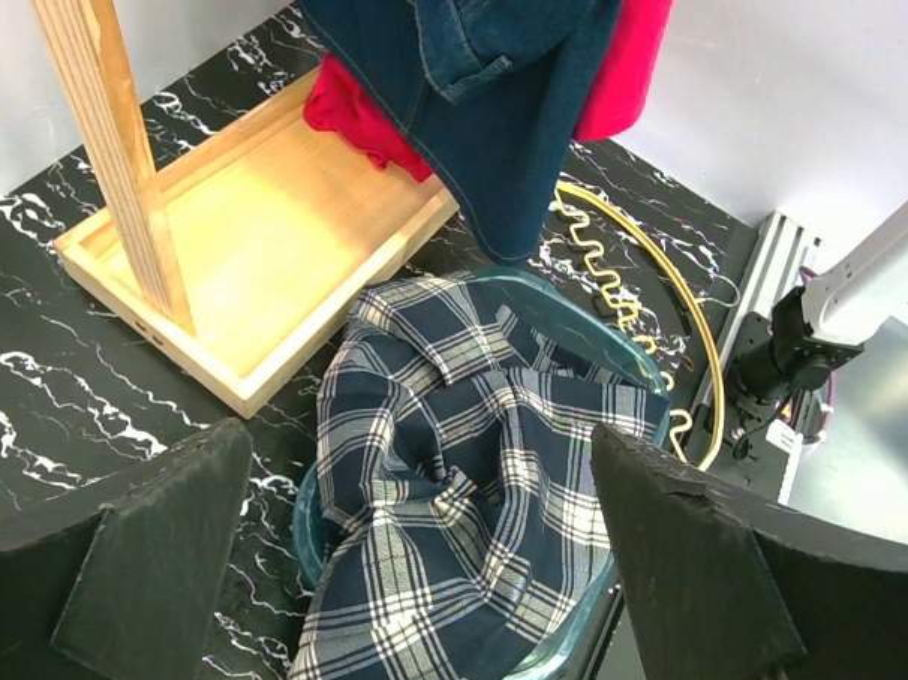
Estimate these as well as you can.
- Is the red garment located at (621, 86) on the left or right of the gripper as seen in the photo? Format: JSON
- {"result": "right"}
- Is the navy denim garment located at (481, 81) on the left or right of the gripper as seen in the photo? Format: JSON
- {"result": "right"}
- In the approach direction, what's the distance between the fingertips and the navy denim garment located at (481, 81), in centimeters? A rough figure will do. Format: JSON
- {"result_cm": 37}
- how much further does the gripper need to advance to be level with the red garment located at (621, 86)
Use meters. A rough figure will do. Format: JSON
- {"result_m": 0.36}
